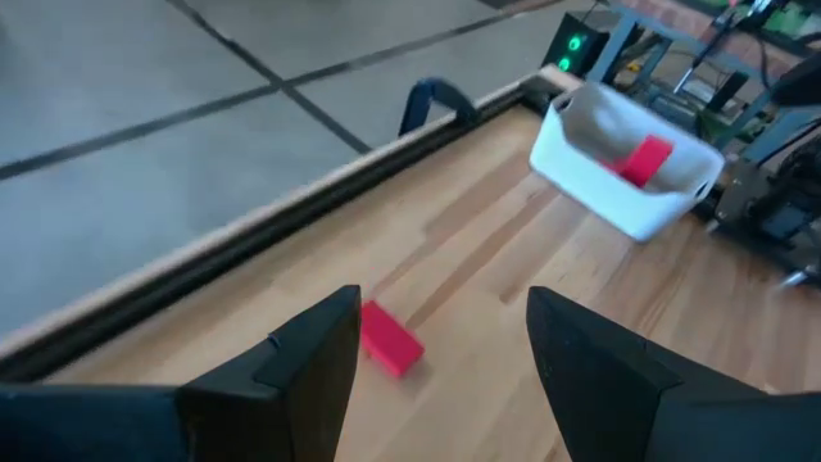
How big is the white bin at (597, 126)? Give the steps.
True size: about 18.7 cm
Edges: (544, 118), (694, 205)
Apparent size = sqrt((694 - 544)^2 + (205 - 118)^2) = 173 px
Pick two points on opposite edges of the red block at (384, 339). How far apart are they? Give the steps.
True size: about 3.3 cm
Edges: (370, 354), (399, 324)
Apparent size = sqrt((399 - 370)^2 + (354 - 324)^2) = 42 px
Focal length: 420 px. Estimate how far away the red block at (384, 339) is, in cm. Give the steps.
Distance from the camera = focal length * true size / apparent size = 420 * 3.3 / 42 = 33.0 cm
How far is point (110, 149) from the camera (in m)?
1.527
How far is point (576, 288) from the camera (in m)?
0.421
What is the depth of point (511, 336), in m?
0.365
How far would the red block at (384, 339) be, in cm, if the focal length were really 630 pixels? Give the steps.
Distance from the camera = focal length * true size / apparent size = 630 * 3.3 / 42 = 49.5 cm
